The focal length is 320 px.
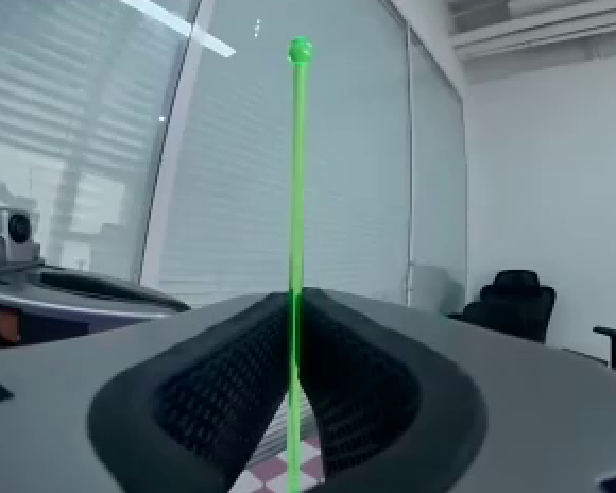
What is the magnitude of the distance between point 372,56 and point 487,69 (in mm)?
1878

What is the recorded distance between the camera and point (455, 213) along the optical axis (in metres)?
1.946

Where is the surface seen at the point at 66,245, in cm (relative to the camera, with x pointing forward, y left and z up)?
(45.2, 37.7, -2.3)

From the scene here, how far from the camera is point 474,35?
182.9 cm

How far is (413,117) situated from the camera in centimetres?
137.7

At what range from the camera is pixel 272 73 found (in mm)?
705

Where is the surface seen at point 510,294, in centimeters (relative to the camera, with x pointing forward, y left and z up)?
(214.5, -139.9, -40.8)

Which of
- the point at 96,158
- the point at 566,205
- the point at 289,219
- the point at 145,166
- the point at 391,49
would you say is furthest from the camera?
the point at 566,205

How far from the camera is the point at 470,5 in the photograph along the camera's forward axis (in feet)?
6.315

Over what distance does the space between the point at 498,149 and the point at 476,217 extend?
56.8cm

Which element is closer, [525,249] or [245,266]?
[245,266]

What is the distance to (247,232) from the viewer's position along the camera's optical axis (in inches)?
27.78

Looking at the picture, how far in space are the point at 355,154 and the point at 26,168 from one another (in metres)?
0.885

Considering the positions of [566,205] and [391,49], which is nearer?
[391,49]

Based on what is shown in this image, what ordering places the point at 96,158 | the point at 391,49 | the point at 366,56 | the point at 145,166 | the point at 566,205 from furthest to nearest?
1. the point at 566,205
2. the point at 391,49
3. the point at 366,56
4. the point at 145,166
5. the point at 96,158

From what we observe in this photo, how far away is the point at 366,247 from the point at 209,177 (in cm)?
64.2

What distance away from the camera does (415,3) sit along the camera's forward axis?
4.699ft

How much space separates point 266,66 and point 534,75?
2.504 m

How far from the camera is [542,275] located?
6.866 ft

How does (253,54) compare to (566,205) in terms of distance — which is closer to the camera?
(253,54)

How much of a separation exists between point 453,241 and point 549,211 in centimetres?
88.4

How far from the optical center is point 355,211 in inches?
40.85

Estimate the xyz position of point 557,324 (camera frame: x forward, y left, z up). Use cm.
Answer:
(203.1, -170.3, -65.3)
